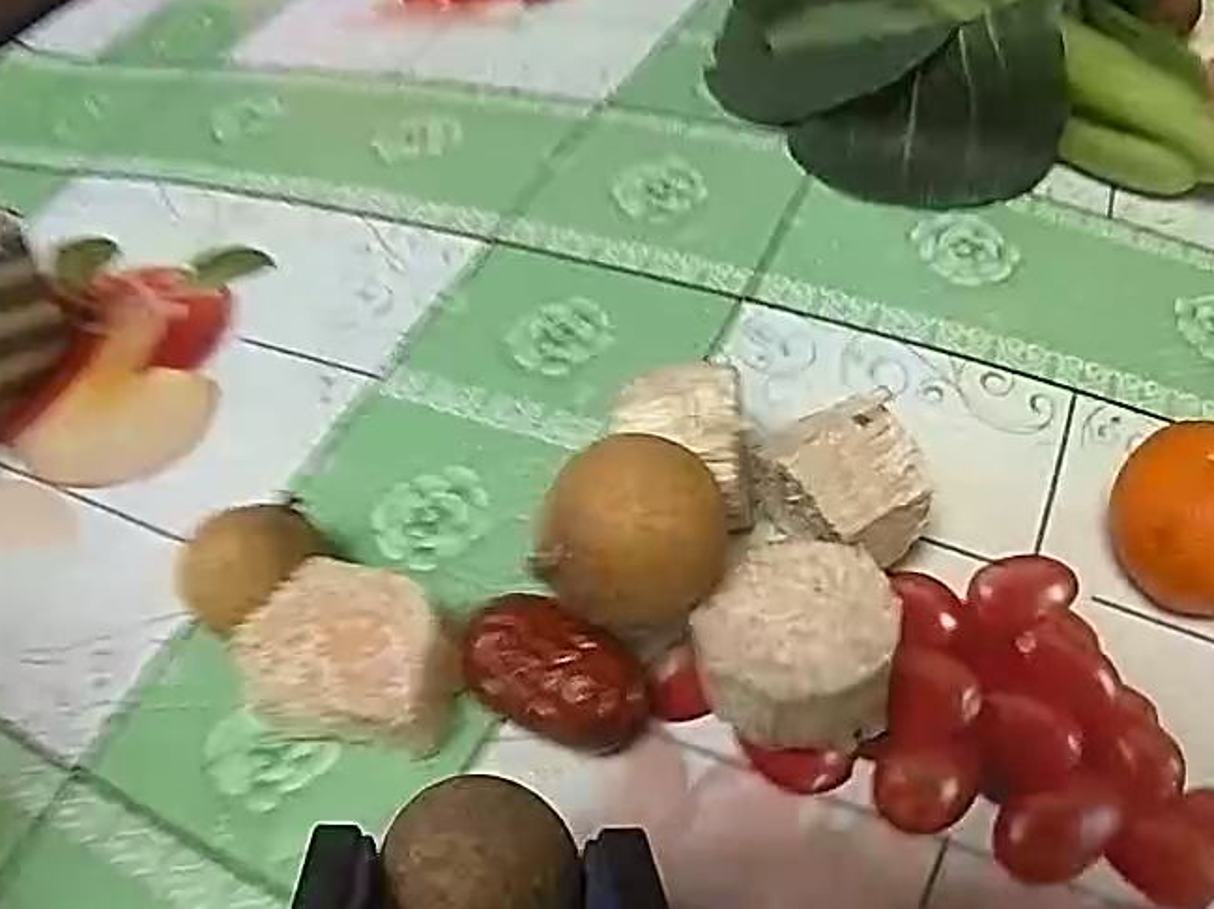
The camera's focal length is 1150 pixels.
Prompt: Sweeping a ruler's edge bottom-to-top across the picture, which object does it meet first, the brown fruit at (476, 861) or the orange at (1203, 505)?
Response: The brown fruit

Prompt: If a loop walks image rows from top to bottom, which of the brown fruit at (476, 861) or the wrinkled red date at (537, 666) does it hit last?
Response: The brown fruit

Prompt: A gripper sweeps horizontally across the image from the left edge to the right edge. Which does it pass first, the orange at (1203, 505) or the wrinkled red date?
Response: The wrinkled red date

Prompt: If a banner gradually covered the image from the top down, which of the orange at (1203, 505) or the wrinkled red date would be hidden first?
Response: The orange

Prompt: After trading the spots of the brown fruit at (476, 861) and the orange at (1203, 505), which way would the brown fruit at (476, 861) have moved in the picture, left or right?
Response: Right

